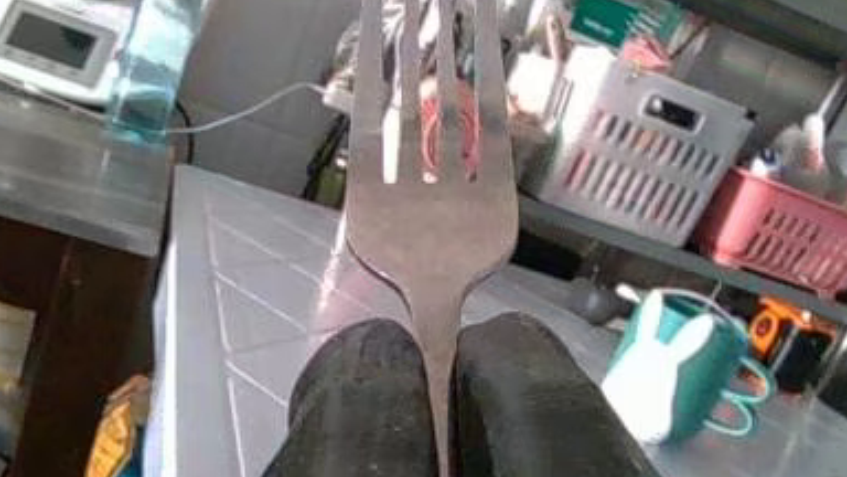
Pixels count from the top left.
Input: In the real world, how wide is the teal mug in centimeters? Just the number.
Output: 10.2
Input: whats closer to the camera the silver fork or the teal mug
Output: silver fork
